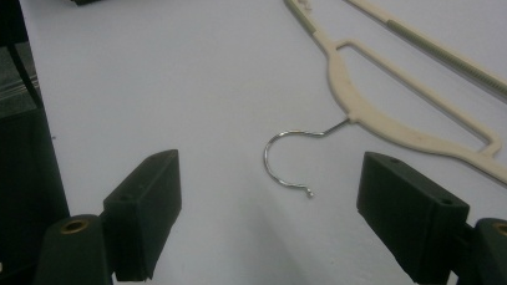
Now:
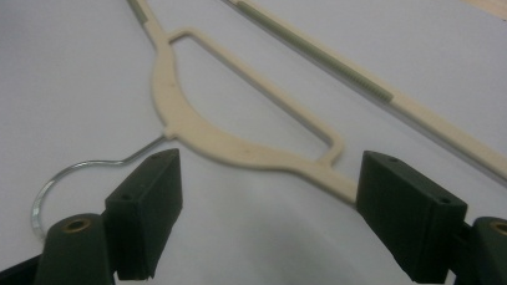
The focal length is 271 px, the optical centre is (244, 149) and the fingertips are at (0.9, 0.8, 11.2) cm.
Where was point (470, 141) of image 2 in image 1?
out of view
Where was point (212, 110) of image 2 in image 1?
[381, 105]
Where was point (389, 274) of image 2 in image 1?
out of view
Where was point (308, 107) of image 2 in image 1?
[463, 111]
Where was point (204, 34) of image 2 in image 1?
[364, 45]
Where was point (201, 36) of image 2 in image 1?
[361, 46]
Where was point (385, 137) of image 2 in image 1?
out of view
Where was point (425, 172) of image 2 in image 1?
out of view
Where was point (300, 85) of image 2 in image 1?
[454, 93]
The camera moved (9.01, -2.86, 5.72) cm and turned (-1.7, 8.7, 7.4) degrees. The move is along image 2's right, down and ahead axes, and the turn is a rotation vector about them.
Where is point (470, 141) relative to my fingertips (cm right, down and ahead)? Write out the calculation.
Match in image 1: out of view, so can't triangulate
Estimated depth ≈ 15.6 cm
Right of the camera ≈ 13.2 cm
Down from the camera ≈ -0.5 cm
From the fingertips = (right, down, depth) - fingertips = (13.2, -0.5, 15.6) - (0.9, 0.8, 11.2) = (12.3, -1.3, 4.4) cm
Between the fingers? no
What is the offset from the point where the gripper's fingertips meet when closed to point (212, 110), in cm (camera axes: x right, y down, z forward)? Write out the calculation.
Match in image 1: (381, 105)
Lens distortion: small
Without the rotation = (381, 105) rotated by (1.7, -8.7, -7.4) degrees = (327, 86)
Disparity in x = 327 - 212 = 115 px
Pixels from centre = 327 - 244 = 83 px
Depth = (focal length × move right - pixels from centre × move ahead) / disparity = (271 × 9.01 - 83 × 5.72) / 115 = (2441.71 - 474.76) / 115 = 1966.95 / 115 = 17.1 cm
Right of the camera = (x - centre x) × depth / focal length = (212 - 244) × 17.1 / 271 = -2.0 cm
Down from the camera = (y - centre y) × depth / focal length = (110 - 149) × 17.1 / 271 = -2.5 cm
From the fingertips = (right, down, depth) - fingertips = (-2.0, -2.5, 17.1) - (0.9, 0.8, 11.2) = (-2.9, -3.3, 5.9) cm
Between the fingers? no
